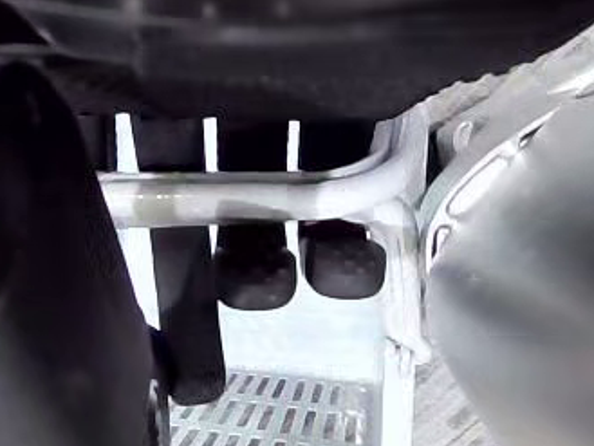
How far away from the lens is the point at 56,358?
0.066m

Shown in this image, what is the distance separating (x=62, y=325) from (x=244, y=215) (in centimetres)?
4.8

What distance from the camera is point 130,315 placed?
0.084m

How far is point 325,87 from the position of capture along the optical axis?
0.069 metres

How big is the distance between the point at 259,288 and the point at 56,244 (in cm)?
7.0

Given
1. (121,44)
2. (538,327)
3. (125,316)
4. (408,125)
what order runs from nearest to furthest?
(121,44) < (125,316) < (408,125) < (538,327)

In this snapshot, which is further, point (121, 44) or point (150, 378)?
point (150, 378)

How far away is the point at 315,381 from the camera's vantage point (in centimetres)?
38.9

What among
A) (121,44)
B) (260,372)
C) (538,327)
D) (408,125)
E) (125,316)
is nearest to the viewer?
(121,44)

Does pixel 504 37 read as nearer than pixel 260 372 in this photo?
Yes

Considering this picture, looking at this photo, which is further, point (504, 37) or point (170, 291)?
point (170, 291)

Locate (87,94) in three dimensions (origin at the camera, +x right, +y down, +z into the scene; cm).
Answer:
(-2.7, -1.7, 6.9)

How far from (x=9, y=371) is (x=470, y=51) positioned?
0.064 metres

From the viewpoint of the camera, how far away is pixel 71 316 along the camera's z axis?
67 millimetres

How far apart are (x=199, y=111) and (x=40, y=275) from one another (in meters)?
0.032

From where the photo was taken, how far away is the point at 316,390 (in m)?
0.380

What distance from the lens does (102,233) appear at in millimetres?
72

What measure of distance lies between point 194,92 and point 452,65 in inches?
1.28

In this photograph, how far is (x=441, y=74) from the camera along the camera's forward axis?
0.067 m

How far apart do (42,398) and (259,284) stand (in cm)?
6.5

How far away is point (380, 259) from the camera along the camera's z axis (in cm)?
13.0

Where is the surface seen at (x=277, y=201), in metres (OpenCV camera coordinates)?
(-0.004, -0.004, 0.104)

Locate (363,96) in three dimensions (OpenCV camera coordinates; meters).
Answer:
(0.009, -0.017, 0.073)
